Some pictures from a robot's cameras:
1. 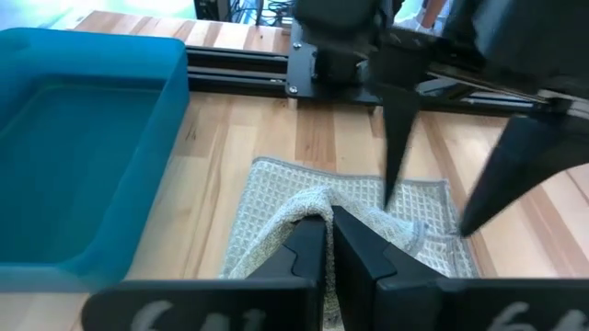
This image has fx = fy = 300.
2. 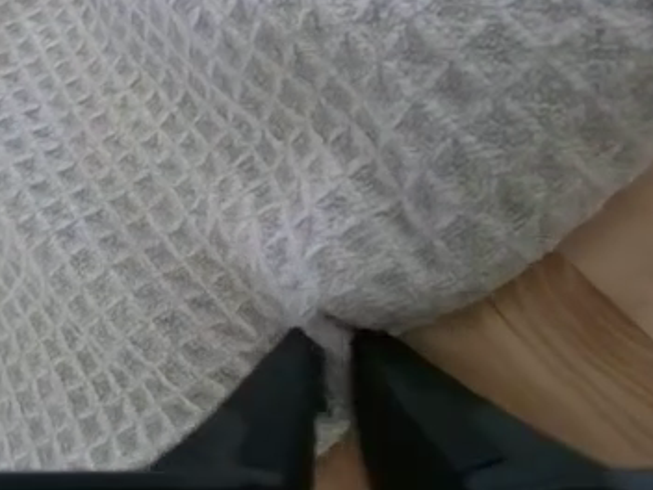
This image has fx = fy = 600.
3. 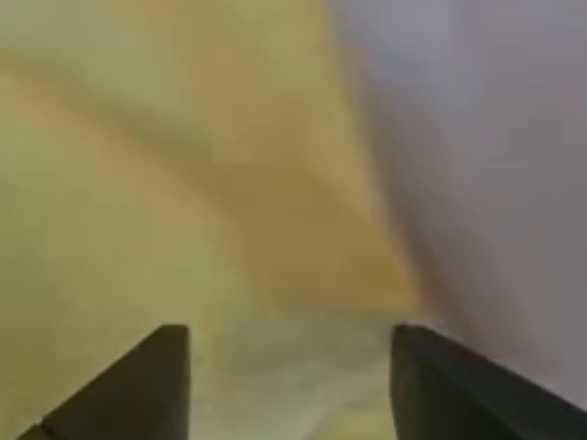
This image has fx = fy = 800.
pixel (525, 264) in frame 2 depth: 89 millimetres
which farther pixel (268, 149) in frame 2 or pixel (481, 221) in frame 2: pixel (268, 149) in frame 2
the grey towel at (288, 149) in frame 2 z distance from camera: 105 millimetres
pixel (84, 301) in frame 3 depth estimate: 132 millimetres
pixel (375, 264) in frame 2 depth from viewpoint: 92 millimetres
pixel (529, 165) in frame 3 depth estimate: 142 millimetres
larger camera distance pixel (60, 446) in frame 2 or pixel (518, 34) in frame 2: pixel (60, 446) in frame 2
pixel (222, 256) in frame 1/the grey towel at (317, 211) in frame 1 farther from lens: pixel (222, 256) in frame 1
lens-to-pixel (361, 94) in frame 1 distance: 355 millimetres
